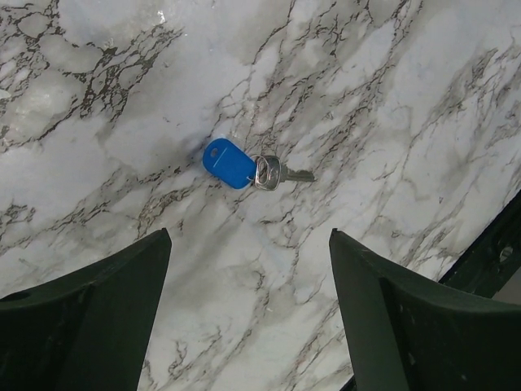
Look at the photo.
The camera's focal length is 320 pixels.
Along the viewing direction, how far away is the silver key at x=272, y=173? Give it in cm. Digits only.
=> 22.7
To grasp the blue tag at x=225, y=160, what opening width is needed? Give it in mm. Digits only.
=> 21
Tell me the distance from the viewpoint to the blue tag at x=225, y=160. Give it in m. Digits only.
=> 0.194
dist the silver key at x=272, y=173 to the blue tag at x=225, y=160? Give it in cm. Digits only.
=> 4.4
